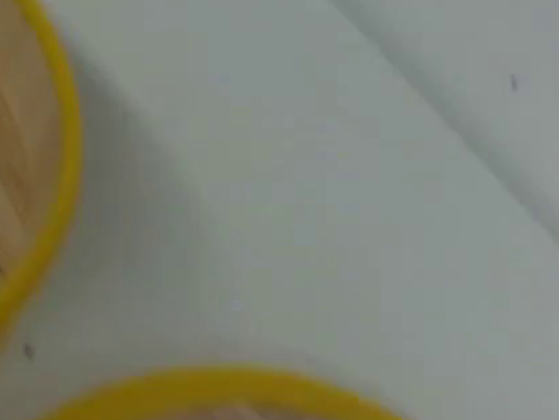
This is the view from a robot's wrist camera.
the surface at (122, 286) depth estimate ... 414mm.
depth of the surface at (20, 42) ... 380mm.
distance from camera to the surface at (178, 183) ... 455mm.
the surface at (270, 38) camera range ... 536mm.
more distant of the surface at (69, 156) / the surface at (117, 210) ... The surface at (117, 210).
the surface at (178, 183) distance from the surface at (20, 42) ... 96mm.
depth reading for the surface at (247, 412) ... 375mm.
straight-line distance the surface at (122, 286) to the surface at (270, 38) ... 165mm.
